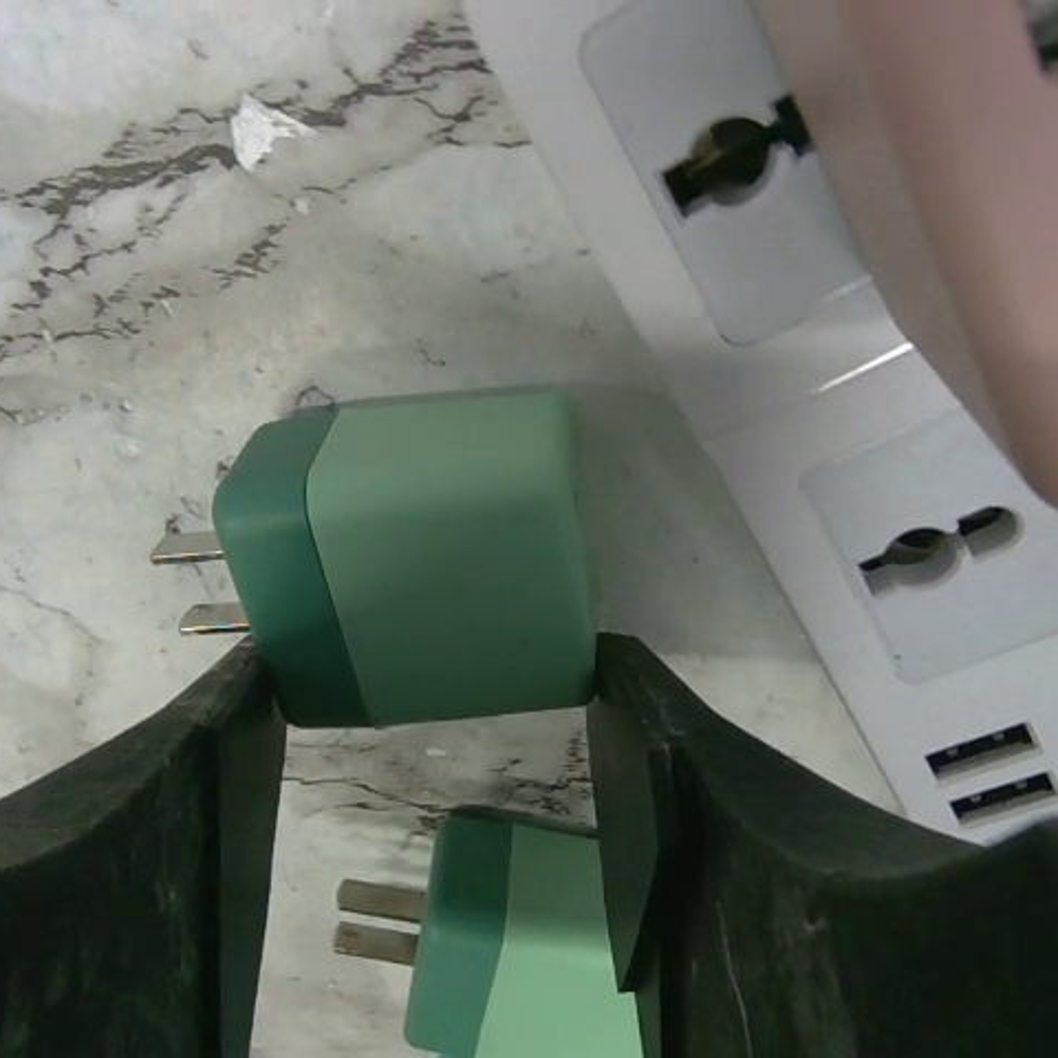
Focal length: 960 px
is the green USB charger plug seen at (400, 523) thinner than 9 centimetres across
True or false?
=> true
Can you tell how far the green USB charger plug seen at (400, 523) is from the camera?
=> Approximately 11.7 centimetres.
